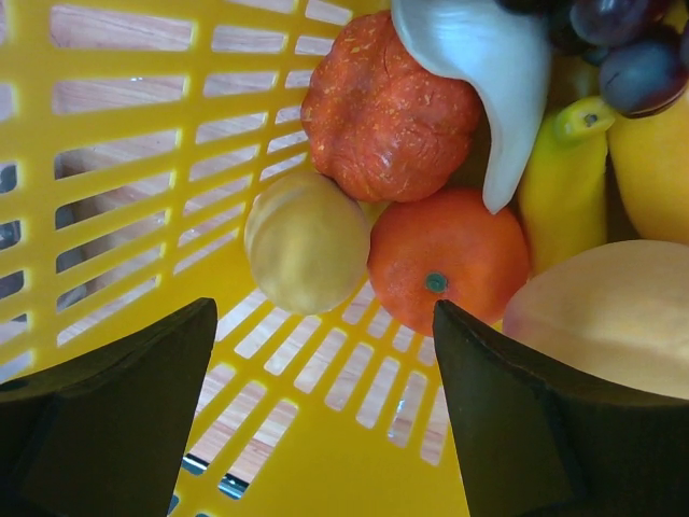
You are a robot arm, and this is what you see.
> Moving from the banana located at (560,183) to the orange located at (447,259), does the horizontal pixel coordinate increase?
No.
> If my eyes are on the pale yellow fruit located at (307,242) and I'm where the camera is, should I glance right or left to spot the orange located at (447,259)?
Right.
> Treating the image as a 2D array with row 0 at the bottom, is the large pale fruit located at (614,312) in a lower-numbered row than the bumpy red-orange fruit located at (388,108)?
Yes.
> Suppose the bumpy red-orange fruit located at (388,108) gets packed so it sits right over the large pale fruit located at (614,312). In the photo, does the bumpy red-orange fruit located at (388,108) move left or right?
Right.
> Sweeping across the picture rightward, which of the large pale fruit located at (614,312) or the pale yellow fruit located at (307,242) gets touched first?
The pale yellow fruit.
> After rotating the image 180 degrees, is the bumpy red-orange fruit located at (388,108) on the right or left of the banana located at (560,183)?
Right.
